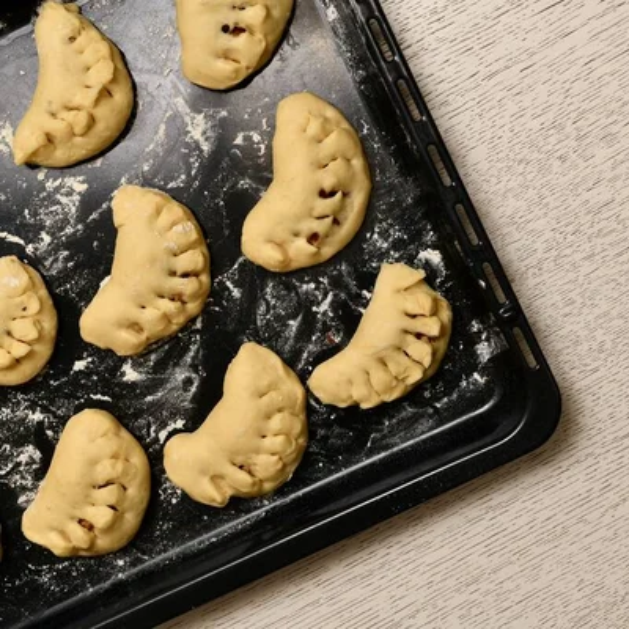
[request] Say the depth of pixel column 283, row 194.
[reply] I'd say 76.6 cm.
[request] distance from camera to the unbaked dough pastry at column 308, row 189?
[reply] About 76.4 cm from the camera.
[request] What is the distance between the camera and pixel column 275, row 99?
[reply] Depth: 78.0 cm.
